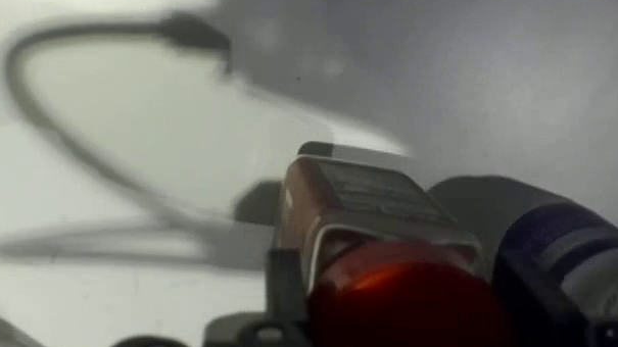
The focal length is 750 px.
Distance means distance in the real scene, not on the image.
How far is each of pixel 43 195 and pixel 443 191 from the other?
155 mm

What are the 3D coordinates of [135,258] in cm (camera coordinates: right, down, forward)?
(-6.9, 3.4, 29.2)

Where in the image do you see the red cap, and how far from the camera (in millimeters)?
[415, 343], 152 millimeters

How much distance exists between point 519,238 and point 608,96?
66mm

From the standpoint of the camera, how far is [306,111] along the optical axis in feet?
0.93

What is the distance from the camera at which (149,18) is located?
0.873ft

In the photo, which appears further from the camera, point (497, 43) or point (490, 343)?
point (497, 43)

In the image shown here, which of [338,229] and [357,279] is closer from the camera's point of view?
[357,279]

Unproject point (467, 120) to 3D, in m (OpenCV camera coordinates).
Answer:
(0.060, -0.020, 0.292)

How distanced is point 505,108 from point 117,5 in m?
0.15

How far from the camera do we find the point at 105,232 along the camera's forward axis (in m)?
0.29

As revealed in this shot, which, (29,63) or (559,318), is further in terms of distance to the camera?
(29,63)

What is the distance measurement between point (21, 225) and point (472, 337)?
0.19 m

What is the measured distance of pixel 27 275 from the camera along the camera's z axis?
0.948ft

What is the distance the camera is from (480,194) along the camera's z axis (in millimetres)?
301

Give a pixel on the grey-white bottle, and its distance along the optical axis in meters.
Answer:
(614, 271), 0.241 meters

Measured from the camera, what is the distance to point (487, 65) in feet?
0.94

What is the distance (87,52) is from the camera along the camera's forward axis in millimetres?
267

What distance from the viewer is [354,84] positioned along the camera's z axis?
0.926ft
